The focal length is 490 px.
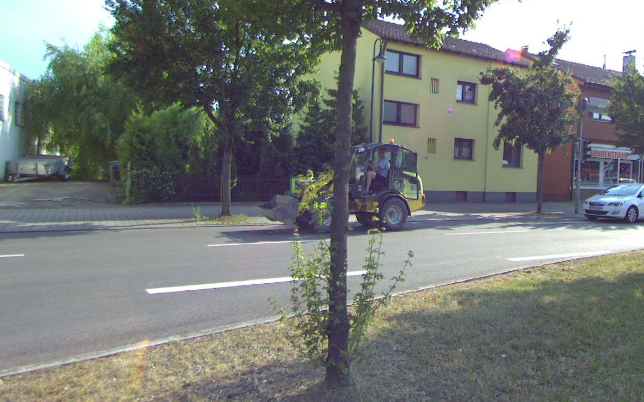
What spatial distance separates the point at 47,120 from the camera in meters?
23.8

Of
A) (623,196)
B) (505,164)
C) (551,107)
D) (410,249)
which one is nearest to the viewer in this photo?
(410,249)

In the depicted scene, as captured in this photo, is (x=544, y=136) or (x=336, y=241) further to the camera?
(x=544, y=136)

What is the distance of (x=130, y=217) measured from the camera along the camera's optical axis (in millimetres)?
13941

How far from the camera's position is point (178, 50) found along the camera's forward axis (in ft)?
43.9

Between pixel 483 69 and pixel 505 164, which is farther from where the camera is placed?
pixel 505 164

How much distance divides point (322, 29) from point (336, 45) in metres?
0.25

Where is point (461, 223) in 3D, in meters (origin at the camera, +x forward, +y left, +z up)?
(14.56, -4.21, -0.65)

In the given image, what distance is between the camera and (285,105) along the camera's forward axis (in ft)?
50.7

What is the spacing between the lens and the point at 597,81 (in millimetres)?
27442

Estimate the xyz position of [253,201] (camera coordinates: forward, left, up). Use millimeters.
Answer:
(18867, 2547, -17)

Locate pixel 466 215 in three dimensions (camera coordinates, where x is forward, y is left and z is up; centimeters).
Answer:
(1757, -528, -51)

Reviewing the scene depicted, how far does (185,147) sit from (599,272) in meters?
19.9

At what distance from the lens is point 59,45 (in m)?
26.1

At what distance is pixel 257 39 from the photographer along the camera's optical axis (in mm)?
3787

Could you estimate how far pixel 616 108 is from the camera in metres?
24.9

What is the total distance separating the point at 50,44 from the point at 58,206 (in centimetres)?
1384

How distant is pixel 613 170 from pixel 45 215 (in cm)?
3803

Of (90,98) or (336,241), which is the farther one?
(90,98)

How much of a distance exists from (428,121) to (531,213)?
21.4ft

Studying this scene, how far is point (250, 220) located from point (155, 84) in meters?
4.74

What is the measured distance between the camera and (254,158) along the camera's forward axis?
2418 cm

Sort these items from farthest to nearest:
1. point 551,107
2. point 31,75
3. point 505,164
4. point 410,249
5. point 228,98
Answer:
point 505,164
point 31,75
point 551,107
point 228,98
point 410,249
